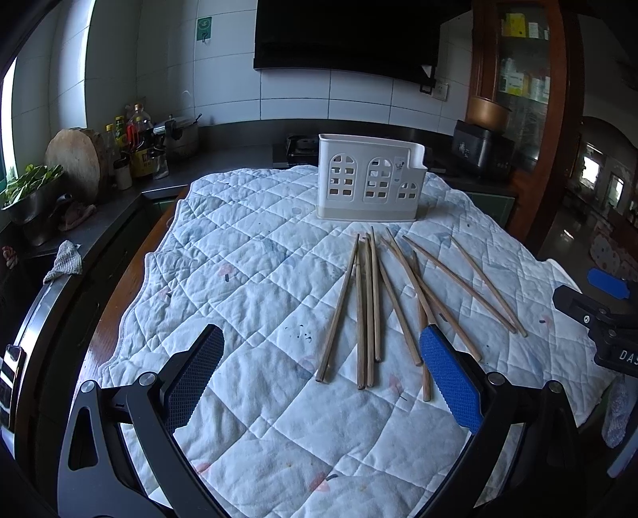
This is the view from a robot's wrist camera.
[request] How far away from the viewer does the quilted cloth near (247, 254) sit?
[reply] The depth is 34.4 cm.
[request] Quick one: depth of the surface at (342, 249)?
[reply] Its depth is about 36.2 cm.
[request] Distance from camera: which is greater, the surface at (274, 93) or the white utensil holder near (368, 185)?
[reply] That's the surface at (274, 93).
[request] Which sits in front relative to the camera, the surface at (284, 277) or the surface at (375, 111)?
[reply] The surface at (284, 277) is nearer the lens.
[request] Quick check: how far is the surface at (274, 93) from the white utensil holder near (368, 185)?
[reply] It's about 91.0 cm.
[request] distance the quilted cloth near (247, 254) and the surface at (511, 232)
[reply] It comes to 126.8 cm.
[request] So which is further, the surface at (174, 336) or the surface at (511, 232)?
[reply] the surface at (511, 232)
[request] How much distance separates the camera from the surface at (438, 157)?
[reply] Around 106.7 cm.
